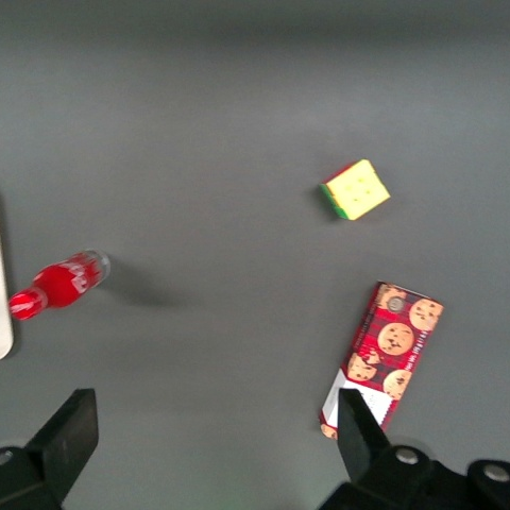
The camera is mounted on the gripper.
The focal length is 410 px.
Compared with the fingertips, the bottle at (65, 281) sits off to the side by 7 in to the left.
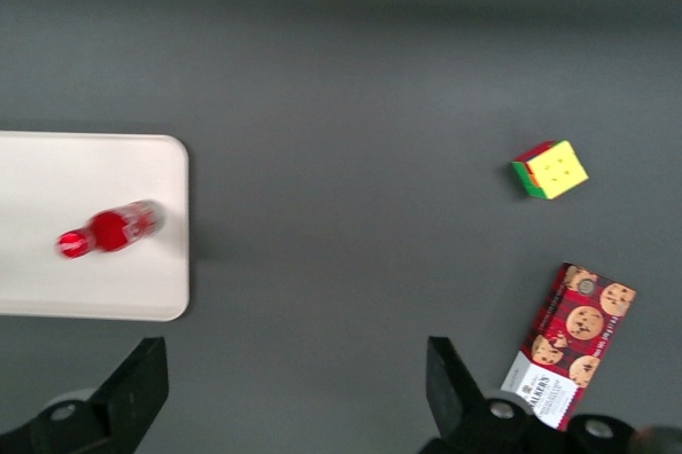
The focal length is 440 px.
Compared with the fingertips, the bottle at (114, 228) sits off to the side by 9 in to the left.
